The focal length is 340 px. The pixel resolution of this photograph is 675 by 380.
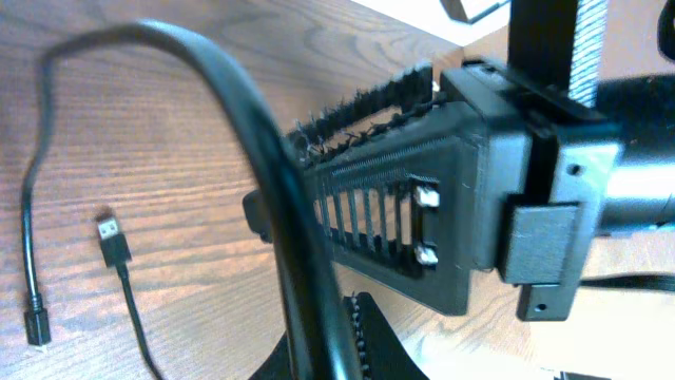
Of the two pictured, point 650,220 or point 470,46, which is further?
point 470,46

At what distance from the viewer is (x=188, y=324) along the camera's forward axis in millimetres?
281

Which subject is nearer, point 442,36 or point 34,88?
point 34,88

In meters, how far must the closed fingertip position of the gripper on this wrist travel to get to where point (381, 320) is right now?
0.02

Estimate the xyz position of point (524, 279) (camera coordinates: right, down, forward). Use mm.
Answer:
(54, 26, 100)

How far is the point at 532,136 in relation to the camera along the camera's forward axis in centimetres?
8.8

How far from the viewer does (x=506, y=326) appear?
0.74 meters

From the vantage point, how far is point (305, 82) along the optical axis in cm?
43.0

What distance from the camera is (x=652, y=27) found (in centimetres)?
61.8

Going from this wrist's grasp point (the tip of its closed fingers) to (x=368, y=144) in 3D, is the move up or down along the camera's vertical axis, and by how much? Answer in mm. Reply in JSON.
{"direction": "up", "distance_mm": 48}

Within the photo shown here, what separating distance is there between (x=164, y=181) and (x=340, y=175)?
0.778 feet

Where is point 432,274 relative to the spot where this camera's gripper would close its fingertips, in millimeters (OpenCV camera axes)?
(30, -8, 11)

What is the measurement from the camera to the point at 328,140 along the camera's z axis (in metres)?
0.17

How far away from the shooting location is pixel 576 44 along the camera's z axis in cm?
10.2

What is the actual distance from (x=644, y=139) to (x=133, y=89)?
0.33 meters

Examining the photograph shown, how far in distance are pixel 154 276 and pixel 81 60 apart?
6.88 inches

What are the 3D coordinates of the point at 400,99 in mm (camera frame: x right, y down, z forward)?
(27, -41, 153)

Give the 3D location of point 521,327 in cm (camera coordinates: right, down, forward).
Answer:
(42.8, 32.3, 80.1)

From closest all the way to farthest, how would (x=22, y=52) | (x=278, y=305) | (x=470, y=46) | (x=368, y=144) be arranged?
(x=368, y=144) < (x=22, y=52) < (x=278, y=305) < (x=470, y=46)

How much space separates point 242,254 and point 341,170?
0.25m

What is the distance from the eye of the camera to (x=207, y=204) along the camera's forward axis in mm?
311

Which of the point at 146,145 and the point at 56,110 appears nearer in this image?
the point at 56,110

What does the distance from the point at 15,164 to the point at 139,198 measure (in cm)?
7.6

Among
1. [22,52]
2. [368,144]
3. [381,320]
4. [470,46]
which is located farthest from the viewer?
[470,46]

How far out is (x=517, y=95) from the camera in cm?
10.7

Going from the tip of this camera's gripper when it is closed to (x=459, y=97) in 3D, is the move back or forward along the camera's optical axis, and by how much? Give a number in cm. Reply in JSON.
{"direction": "forward", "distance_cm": 1.9}

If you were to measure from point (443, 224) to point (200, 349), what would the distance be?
0.876 feet
